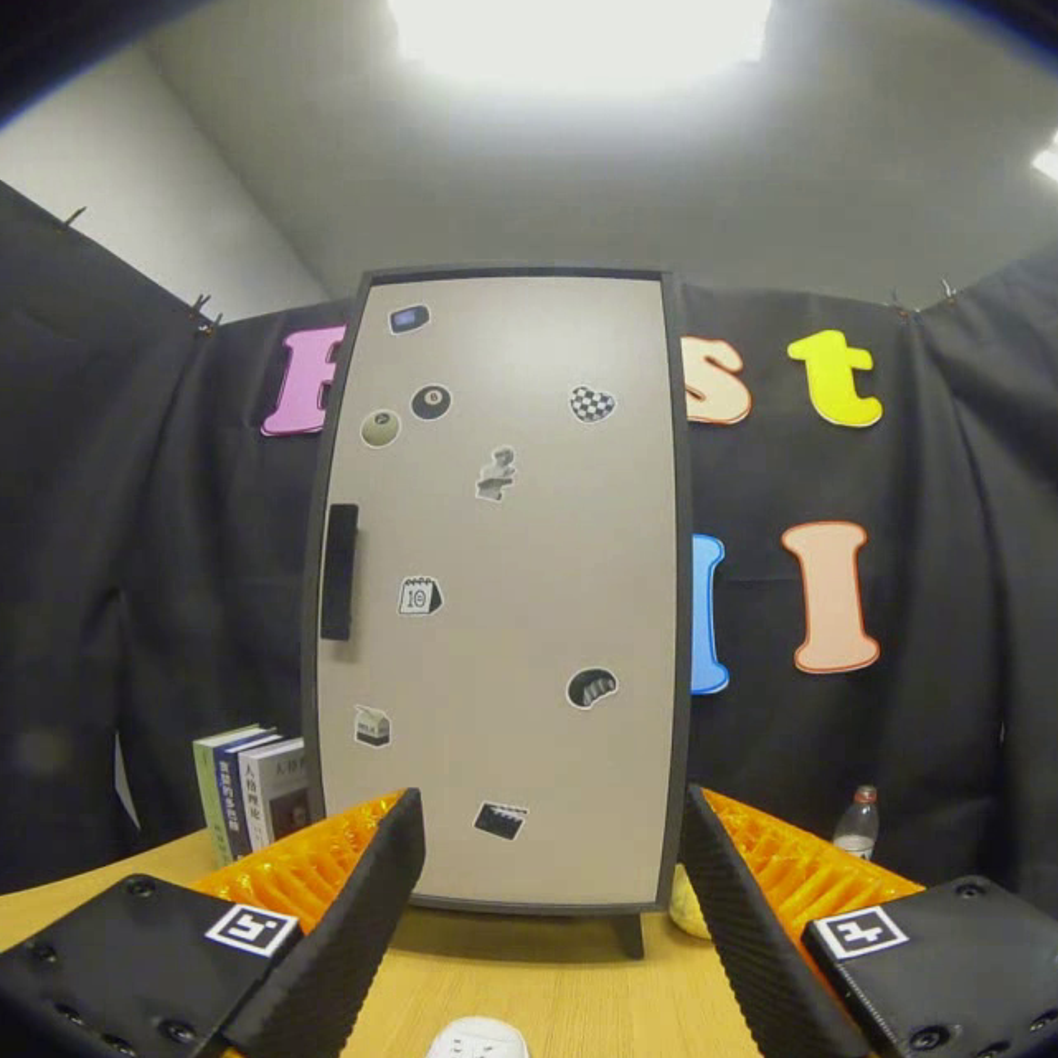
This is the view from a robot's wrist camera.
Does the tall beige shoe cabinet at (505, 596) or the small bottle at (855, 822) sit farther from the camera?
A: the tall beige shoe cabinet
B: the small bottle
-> B
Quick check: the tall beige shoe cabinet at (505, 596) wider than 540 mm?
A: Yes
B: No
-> B
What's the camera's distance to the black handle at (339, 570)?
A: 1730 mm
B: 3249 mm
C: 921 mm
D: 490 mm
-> D
